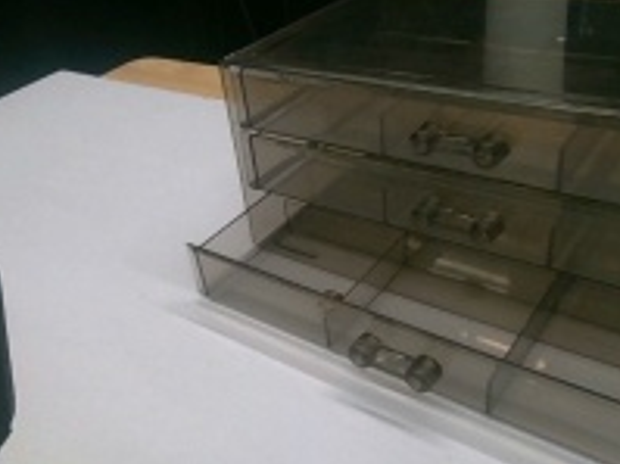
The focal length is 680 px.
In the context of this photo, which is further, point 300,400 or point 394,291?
point 394,291

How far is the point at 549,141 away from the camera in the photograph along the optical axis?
0.23 m

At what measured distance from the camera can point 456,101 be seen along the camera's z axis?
0.24 metres

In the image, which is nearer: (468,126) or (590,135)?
(590,135)

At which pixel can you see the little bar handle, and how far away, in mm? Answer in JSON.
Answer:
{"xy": [397, 365], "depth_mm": 257}

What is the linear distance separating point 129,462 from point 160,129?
32.1 centimetres

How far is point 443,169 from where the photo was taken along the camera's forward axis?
265mm

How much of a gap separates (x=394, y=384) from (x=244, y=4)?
4.397 ft

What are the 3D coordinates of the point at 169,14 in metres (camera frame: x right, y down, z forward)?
(-0.272, -0.421, 1.299)

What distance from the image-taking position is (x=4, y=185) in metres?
0.47

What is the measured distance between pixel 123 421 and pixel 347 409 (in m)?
0.09

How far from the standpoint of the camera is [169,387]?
0.28 meters

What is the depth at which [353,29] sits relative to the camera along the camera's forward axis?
35.5 cm

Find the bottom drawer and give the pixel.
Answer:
(453,344)

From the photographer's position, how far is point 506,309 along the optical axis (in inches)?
11.40

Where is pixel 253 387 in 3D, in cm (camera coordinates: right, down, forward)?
(-2.3, 6.4, 27.8)

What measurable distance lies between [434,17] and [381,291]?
14.5 centimetres

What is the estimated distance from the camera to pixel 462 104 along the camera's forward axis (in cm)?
24.5

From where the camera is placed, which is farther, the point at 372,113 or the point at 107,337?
the point at 107,337
